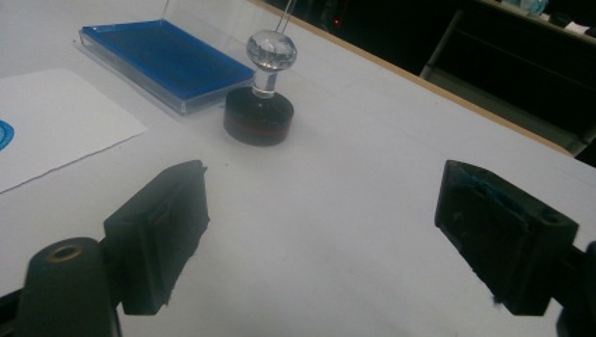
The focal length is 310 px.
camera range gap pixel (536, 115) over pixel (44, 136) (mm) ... 1244
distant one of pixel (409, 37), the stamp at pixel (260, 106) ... pixel (409, 37)
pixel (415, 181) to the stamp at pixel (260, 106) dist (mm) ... 139
